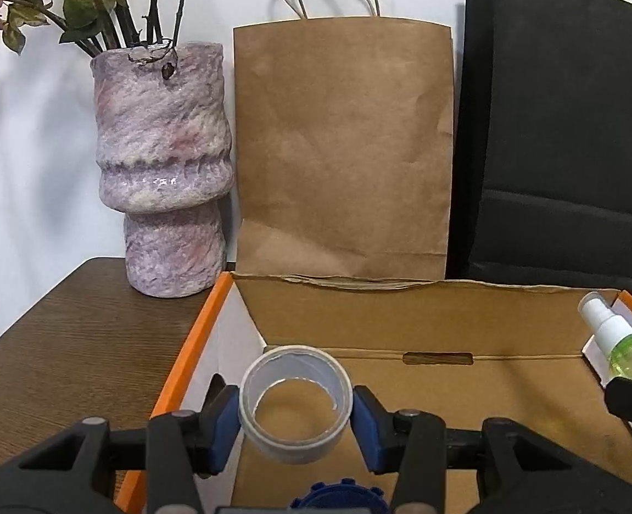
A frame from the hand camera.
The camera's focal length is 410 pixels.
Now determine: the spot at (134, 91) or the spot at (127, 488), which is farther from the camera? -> The spot at (134, 91)
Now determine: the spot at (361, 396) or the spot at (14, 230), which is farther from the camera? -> The spot at (14, 230)
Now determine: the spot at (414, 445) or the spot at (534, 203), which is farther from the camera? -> The spot at (534, 203)
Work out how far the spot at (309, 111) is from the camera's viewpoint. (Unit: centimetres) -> 36.5 cm
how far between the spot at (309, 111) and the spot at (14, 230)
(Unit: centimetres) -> 50.5 cm
